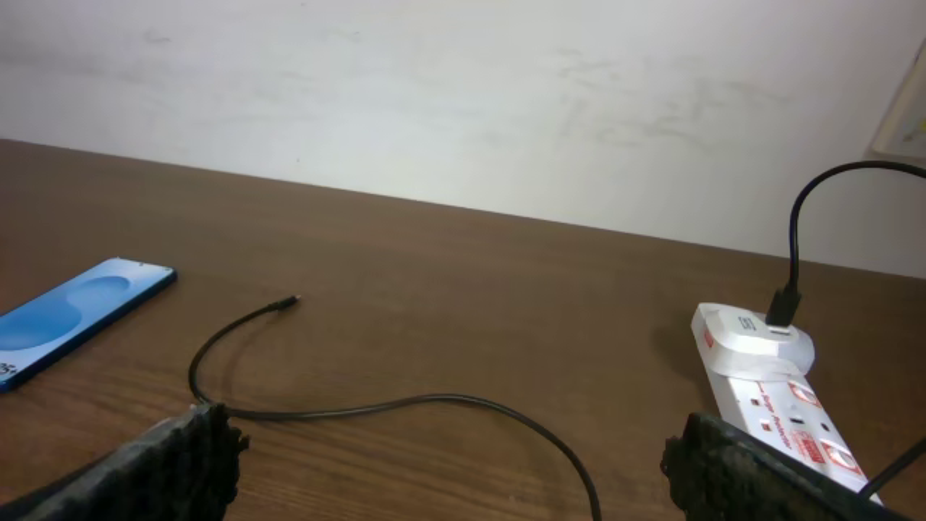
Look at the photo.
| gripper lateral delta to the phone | left by 312 millimeters |
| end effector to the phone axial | 235 millimeters |
